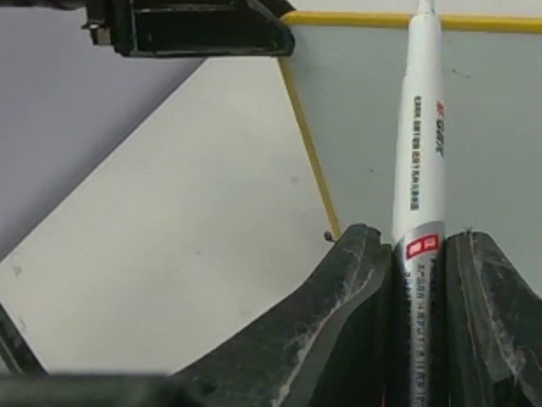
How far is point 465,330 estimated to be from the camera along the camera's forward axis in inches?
3.70

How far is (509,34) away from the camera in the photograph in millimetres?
310

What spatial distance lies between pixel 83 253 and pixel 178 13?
0.38 metres

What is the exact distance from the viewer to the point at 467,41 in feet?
1.07

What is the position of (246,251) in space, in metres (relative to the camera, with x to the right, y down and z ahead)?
(-0.016, 0.038, 0.630)

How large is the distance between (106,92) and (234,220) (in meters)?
0.23

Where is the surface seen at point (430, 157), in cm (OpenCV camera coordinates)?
(3.1, -0.9, 14.7)

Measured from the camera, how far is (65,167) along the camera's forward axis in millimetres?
813

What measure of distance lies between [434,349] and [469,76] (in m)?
0.25

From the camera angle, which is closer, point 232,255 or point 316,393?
point 316,393

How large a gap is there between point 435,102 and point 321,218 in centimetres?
45.0

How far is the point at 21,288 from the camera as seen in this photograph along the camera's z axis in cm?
75.6

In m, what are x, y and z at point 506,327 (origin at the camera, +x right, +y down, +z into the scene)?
(0.028, 0.015, 0.088)

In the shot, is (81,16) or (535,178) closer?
(535,178)

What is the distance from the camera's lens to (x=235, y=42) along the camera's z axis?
0.40 m

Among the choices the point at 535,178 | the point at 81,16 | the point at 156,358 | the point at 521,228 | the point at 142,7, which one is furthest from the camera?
the point at 81,16

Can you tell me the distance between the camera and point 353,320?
0.307 ft

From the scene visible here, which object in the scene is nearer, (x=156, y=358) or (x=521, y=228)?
(x=521, y=228)

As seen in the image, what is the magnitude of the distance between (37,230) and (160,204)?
0.15m

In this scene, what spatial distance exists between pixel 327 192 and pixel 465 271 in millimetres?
352

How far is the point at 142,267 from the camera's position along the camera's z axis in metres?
0.69

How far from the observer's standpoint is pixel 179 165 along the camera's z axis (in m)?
0.74

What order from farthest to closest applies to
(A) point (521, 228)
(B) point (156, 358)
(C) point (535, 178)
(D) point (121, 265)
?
1. (D) point (121, 265)
2. (B) point (156, 358)
3. (A) point (521, 228)
4. (C) point (535, 178)
